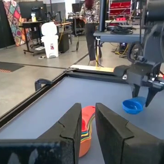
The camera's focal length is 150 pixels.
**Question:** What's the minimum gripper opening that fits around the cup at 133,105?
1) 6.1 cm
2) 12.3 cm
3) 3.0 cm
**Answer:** 1

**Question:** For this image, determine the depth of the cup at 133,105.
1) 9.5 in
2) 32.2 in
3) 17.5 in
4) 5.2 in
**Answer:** 3

